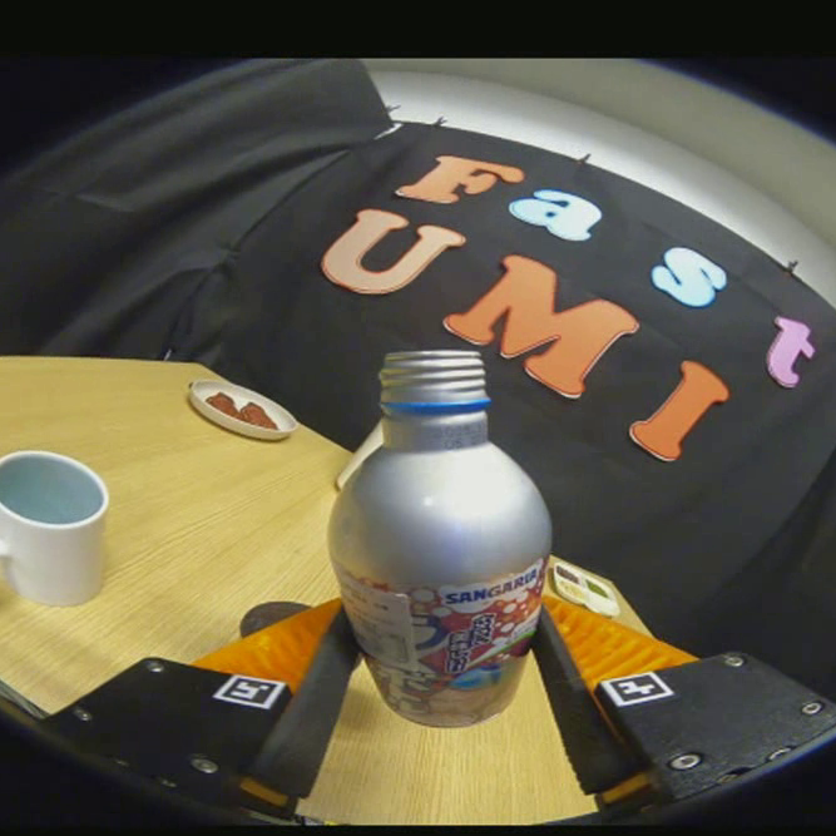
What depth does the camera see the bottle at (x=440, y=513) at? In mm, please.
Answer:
100 mm
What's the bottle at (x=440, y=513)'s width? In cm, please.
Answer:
6.4 cm
